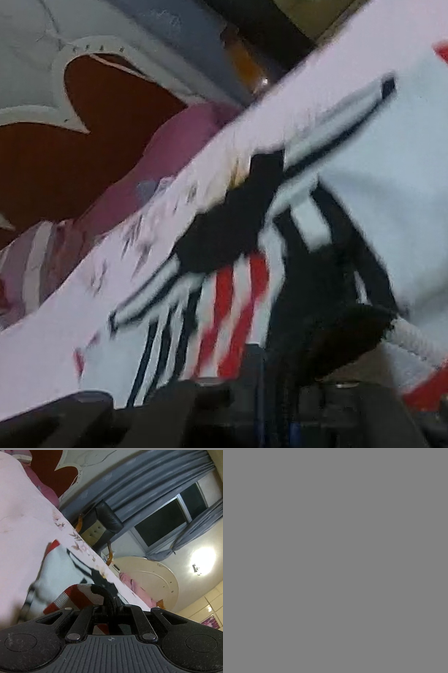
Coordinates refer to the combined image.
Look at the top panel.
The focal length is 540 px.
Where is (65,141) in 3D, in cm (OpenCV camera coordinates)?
(-61.9, -32.0, 204.6)

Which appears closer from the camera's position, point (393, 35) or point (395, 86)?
point (395, 86)

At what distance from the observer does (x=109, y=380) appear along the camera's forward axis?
21.42 inches

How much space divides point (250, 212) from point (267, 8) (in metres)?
1.079

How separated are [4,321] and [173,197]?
1.413 m

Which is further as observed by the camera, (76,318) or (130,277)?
(76,318)

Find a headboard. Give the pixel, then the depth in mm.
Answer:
[55, 143], 2057 mm

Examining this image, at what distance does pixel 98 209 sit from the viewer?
207.9 centimetres

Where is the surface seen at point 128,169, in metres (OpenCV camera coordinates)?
(-0.376, -0.214, 2.101)

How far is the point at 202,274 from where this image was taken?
0.505m

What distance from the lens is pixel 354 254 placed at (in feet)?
1.139

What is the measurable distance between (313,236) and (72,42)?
1.678m

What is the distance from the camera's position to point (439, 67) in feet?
1.237

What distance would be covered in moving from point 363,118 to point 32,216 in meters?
2.091

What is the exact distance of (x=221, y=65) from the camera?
174.7cm

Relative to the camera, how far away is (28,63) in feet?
6.216

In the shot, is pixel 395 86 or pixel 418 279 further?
pixel 395 86

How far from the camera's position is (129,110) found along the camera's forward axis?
76.47 inches
